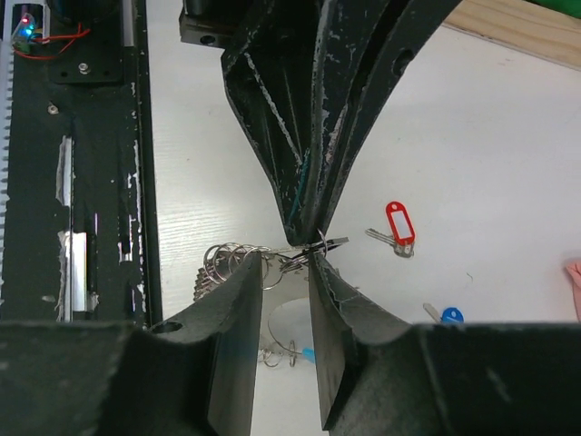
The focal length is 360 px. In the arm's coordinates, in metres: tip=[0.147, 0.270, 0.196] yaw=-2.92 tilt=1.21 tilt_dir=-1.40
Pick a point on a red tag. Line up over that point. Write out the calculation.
Red tag: pixel (402, 229)
Where the gripper would land: (254, 301)
Offset right in the image: about 0.149 m
Offset up in the image: about 0.075 m
Image right, in the arm's axes = (cos(yaw), sin(yaw)) = (cos(-2.92), sin(-2.92)) = (-0.976, -0.220)
Image up, in the arm's axes = (-sin(yaw), cos(yaw)) = (0.220, -0.976)
Move = offset right * image right + offset up * image up = 0.149 * (-0.976, -0.220) + 0.075 * (0.220, -0.976) = (-0.129, -0.106) m
Target = tip + move = (0.147, 0.270) + (-0.129, -0.106) = (0.018, 0.164) m
Length of the move = sqrt((-0.129)^2 + (-0.106)^2) = 0.167 m
Lined up before the move (within 0.02 m)? 0.167 >= 0.02, so no
